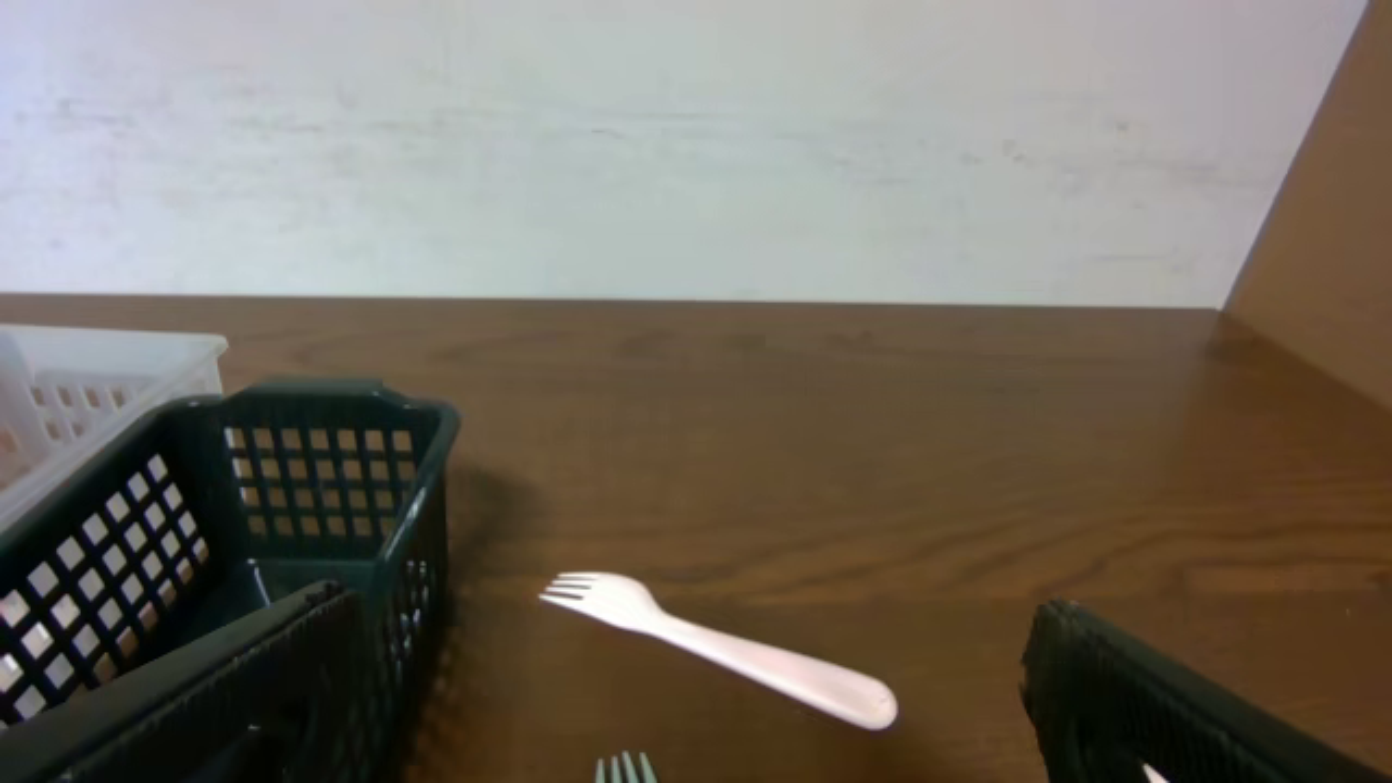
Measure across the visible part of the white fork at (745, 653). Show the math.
Physical span ≈ 15.9 cm
Endpoints: (556, 577), (895, 713)
Span in the image = √((895 - 556)² + (713 - 577)²) = 365 px
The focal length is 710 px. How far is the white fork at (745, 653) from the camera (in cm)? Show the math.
Distance = focal length × physical span / span in the image = 710 × 15.9 / 365 = 30.9 cm
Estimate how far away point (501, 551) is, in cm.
34.9
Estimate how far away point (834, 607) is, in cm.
32.5
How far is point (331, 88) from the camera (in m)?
0.515
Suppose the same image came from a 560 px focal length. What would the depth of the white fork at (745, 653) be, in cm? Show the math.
Distance = focal length × physical span / span in the image = 560 × 15.9 / 365 = 24.4 cm
